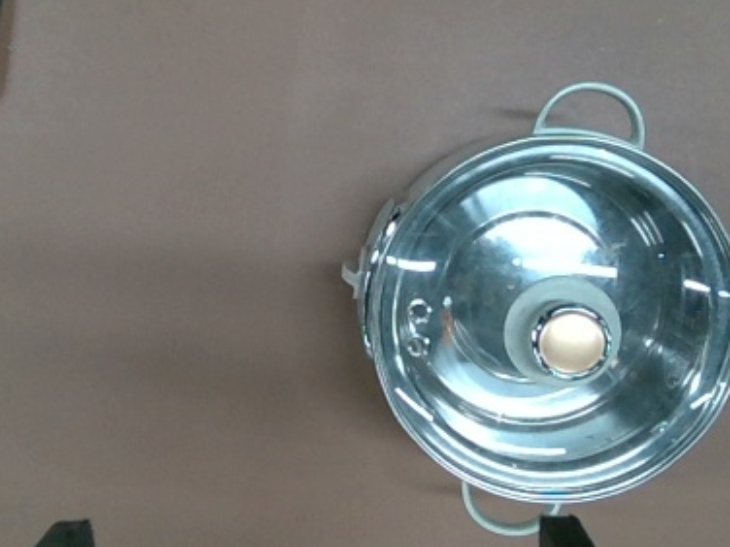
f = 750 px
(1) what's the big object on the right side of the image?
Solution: It's a cooking pot with a glass lid.
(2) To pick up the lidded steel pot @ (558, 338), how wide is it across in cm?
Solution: 24 centimetres
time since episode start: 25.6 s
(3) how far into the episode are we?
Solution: 25.6 s
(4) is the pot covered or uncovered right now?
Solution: It's covered, with the lid on.
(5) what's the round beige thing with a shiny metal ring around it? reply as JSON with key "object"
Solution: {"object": "lid knob"}
